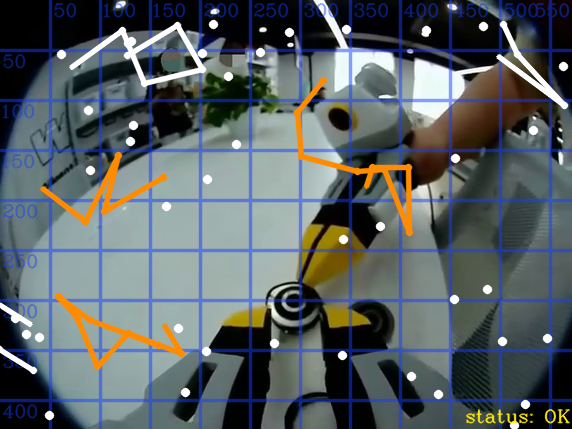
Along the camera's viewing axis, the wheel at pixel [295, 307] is 124 mm out.
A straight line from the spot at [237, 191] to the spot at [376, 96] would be 264 mm long.
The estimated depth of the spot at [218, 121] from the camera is 643 mm.
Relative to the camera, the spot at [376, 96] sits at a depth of 124 mm.
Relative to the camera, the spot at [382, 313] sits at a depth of 120 mm.
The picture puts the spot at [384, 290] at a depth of 157 mm.
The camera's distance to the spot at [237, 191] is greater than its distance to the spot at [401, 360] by 273 mm.
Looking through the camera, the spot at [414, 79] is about 3081 mm away.
